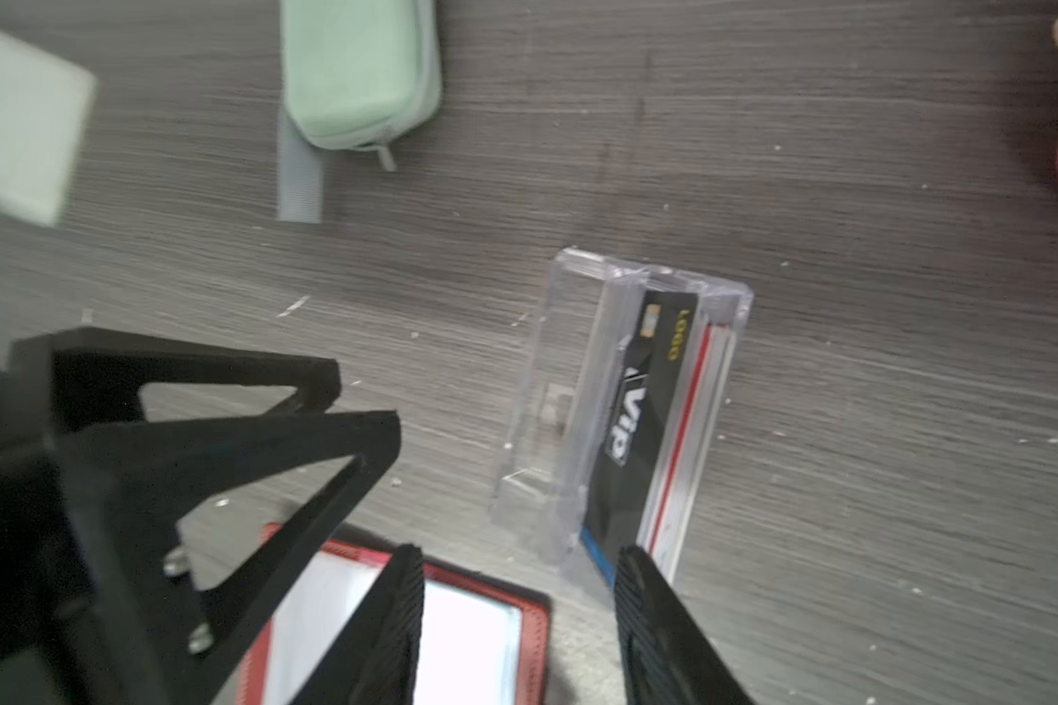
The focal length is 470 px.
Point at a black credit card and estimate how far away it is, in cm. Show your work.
Location: (655, 353)
Edges: (597, 567), (673, 291)
Size in the image = sqrt((673 - 597)^2 + (567 - 291)^2) = 286 px
True size: about 9.0 cm
Depth = focal length * true size / size in the image = 470 * 9.0 / 286 = 14.8 cm
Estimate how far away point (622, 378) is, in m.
0.18
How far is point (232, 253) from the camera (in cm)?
29.6
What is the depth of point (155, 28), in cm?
34.5
